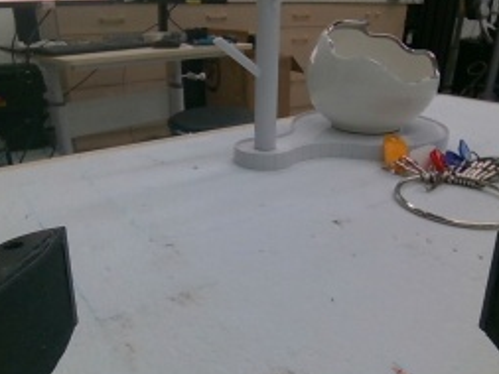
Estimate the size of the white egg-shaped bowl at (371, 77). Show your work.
Real size ≈ 12.1 cm
Edge pixels: (312, 57), (423, 109)
Apparent size = √((423 − 312)² + (109 − 57)²) = 123 px
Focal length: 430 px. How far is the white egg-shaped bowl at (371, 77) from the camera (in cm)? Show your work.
Distance = focal length × real size / apparent size = 430 × 12.1 / 123 = 42.3 cm
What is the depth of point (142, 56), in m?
1.450
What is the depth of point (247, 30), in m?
2.426
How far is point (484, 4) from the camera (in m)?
3.260
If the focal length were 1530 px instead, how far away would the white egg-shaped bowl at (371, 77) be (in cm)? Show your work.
Distance = focal length × real size / apparent size = 1530 × 12.1 / 123 = 150.5 cm
